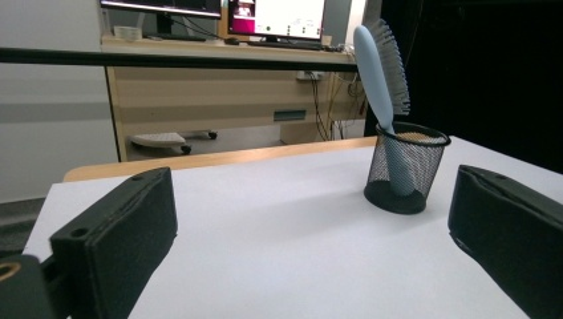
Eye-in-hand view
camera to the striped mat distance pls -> I can't see the striped mat here.
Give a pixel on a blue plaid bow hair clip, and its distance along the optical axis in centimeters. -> This image doesn't seem to have a blue plaid bow hair clip in it.
